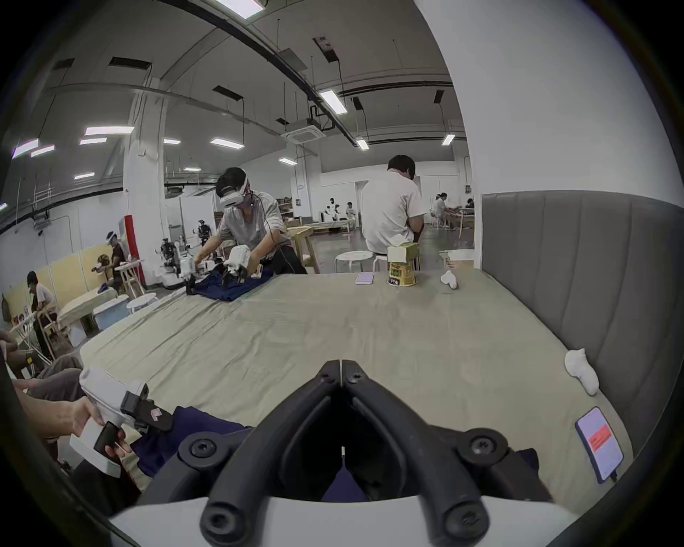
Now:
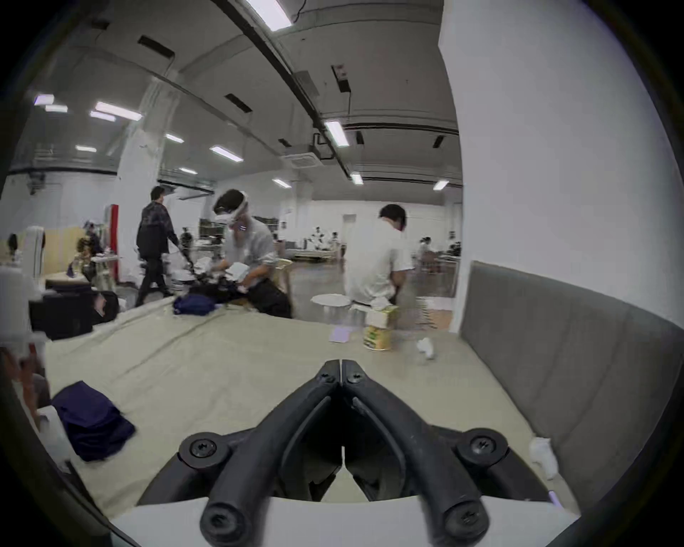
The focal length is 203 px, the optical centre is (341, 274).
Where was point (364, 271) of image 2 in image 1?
[379, 221]
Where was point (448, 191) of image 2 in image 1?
[457, 145]
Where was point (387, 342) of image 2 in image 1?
[410, 278]
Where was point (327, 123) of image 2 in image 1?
[321, 94]
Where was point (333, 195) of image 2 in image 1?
[342, 164]
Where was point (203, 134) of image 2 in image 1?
[199, 130]
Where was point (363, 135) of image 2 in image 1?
[360, 100]
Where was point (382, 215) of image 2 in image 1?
[390, 167]
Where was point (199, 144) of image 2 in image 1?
[197, 141]
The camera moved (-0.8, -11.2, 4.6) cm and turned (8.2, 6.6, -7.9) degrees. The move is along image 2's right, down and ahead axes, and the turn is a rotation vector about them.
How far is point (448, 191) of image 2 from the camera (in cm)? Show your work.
Same point in image 1: (457, 145)
Lens distortion: too large to triangulate
Estimated depth ≈ 778.7 cm
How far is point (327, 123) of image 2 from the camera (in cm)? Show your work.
Same point in image 1: (321, 94)
Lens distortion: too large to triangulate
Estimated depth ≈ 346.3 cm
